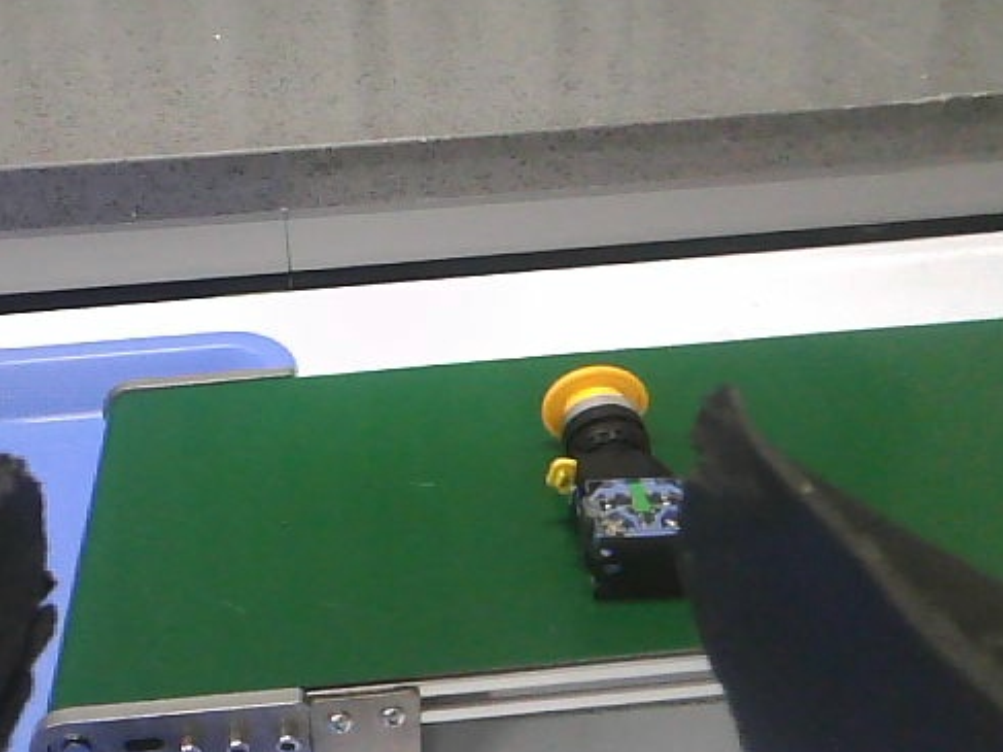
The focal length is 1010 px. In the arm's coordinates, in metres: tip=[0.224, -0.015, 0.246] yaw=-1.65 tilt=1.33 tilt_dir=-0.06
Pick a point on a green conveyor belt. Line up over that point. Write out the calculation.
Green conveyor belt: at (330, 530)
Where the gripper would land: below the picture
Gap right in the picture ≈ -0.015 m
Gap up in the picture ≈ 0.166 m
Picture right, in the arm's axes = (cos(yaw), sin(yaw)) = (cos(-1.65), sin(-1.65)) = (-0.079, -0.997)
Picture up, in the arm's axes = (-sin(yaw), cos(yaw)) = (0.997, -0.079)
Move = gap right × picture right + gap up × picture up = -0.015 × (-0.079, -0.997) + 0.166 × (0.997, -0.079) = (0.167, 0.002) m
Target = tip + move = (0.224, -0.015) + (0.167, 0.002) = (0.391, -0.013) m
Length of the move = √(0.167² + 0.002²) = 0.167 m
Lined up already (within 0.02 m)? 0.167 ≥ 0.02, so no
